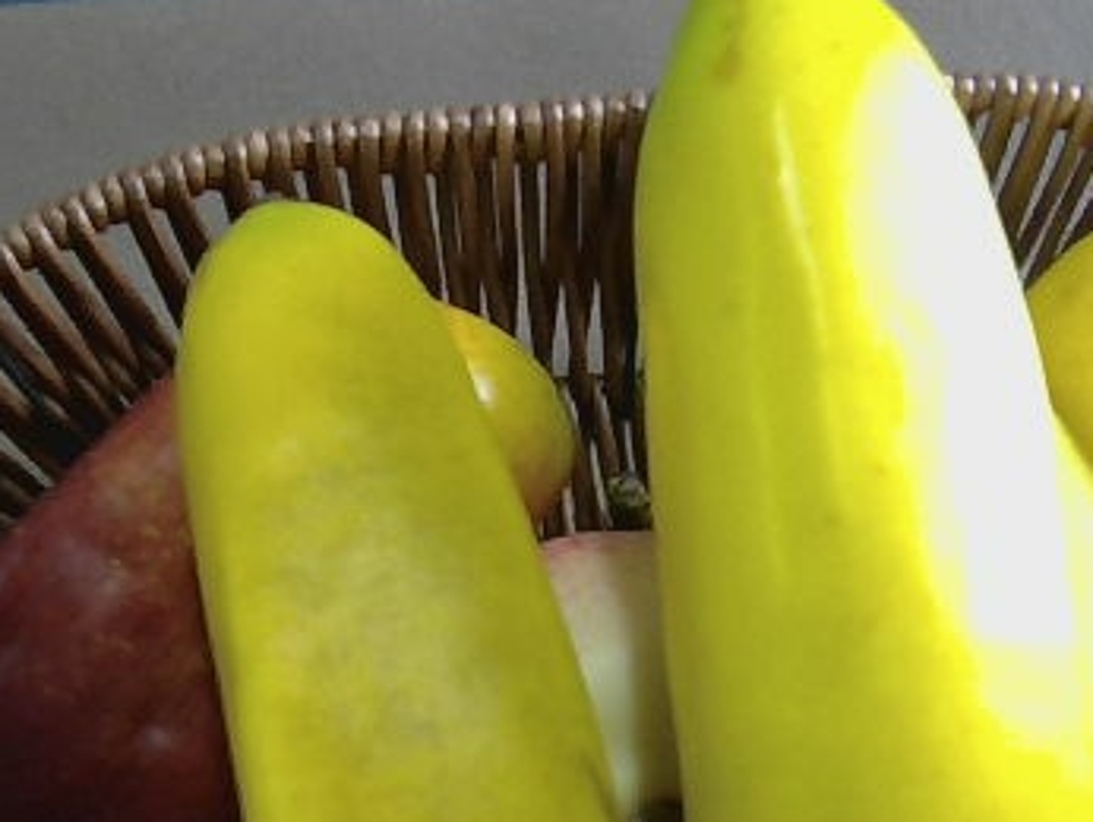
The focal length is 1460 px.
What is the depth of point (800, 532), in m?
0.142
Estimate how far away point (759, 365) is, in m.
0.144
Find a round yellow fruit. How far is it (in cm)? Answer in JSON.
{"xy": [516, 387], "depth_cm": 20.6}
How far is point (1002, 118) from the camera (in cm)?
22.6
